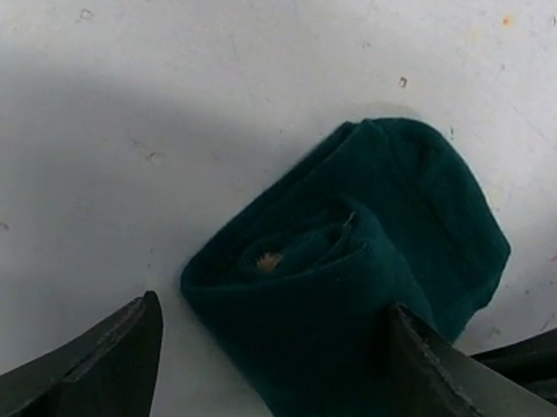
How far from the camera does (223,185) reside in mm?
159

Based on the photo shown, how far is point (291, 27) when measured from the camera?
0.158 meters

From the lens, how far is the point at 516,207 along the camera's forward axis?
21.4cm

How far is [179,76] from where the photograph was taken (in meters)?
0.147

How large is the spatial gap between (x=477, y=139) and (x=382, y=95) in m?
0.042

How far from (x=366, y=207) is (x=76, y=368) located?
94mm

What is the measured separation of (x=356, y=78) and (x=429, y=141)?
2.9 cm

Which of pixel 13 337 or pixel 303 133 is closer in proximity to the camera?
pixel 13 337

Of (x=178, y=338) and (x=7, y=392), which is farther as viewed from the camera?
(x=178, y=338)

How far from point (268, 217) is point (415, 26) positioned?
69mm

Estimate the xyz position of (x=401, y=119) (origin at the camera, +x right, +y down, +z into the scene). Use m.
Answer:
(0.035, -0.026, 0.179)

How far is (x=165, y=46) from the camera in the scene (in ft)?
0.473

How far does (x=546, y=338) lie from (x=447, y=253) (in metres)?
0.038

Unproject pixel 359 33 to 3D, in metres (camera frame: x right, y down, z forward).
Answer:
(0.022, -0.047, 0.168)

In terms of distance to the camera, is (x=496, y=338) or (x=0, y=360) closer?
(x=0, y=360)

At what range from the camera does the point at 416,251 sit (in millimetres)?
181

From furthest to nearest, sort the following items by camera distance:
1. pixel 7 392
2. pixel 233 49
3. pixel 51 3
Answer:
pixel 233 49 > pixel 51 3 > pixel 7 392

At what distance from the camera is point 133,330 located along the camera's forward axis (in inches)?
4.77

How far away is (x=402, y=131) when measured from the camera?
176 mm

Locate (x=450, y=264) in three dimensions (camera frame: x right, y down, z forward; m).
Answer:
(0.053, 0.017, 0.188)

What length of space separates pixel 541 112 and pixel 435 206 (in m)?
0.061

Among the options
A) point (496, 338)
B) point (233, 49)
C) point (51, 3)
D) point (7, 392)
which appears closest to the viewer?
point (7, 392)

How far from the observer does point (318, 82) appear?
16.5cm
